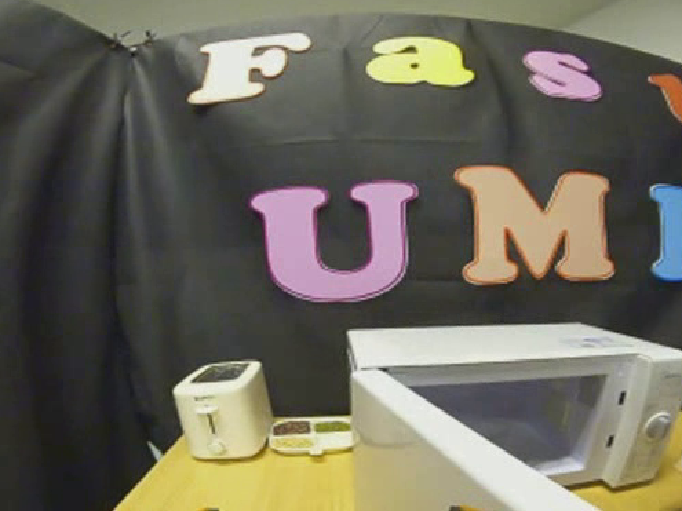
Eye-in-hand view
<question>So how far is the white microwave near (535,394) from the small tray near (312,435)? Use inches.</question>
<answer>15.4 inches</answer>
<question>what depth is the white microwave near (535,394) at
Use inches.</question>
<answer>20.9 inches</answer>
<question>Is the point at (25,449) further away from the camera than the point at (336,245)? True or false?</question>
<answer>false</answer>
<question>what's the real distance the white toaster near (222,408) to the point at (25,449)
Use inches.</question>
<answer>15.0 inches</answer>
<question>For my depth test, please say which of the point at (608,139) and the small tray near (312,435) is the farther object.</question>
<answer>the point at (608,139)</answer>
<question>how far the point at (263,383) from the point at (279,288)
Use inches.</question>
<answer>8.2 inches</answer>
